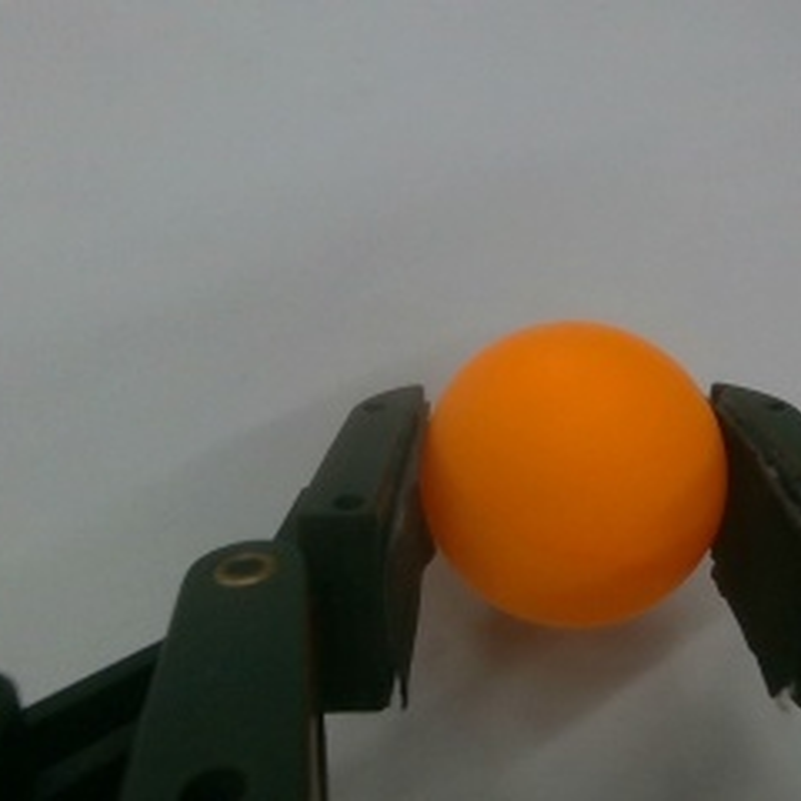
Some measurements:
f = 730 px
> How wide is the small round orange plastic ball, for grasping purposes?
About 3.6 centimeters
